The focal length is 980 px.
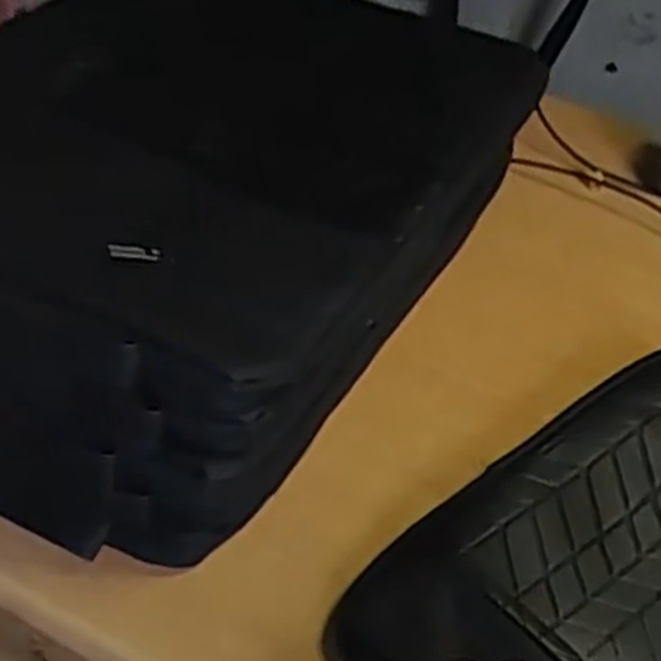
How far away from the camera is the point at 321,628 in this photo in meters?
0.415

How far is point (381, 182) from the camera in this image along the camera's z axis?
0.520 metres

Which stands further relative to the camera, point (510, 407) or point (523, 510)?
point (510, 407)

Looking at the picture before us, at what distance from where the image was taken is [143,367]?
371mm

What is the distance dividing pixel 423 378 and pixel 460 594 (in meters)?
0.151

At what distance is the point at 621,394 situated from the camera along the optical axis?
518 mm

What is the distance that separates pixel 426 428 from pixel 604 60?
91.6 cm

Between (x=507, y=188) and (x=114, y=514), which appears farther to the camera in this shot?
(x=507, y=188)

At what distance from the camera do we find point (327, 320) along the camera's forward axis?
40.1 centimetres

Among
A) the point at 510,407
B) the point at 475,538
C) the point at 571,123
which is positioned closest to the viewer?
the point at 475,538

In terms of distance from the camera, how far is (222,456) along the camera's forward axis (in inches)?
15.43

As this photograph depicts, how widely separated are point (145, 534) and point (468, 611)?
0.470ft

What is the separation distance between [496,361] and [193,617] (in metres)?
0.232

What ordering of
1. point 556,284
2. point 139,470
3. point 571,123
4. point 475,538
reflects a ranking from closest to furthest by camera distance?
1. point 139,470
2. point 475,538
3. point 556,284
4. point 571,123

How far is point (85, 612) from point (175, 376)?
0.382ft

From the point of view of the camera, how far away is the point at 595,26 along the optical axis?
1264 mm

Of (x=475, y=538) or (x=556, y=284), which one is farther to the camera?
(x=556, y=284)

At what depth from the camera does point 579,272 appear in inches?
24.54

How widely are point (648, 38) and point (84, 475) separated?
106.2cm

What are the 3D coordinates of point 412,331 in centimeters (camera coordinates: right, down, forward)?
(4.6, 0.2, 55.8)

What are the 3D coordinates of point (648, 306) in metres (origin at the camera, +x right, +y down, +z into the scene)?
(0.194, -0.012, 0.620)

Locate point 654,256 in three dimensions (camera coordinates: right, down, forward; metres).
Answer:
(0.209, -0.045, 0.659)

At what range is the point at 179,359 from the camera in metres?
0.370
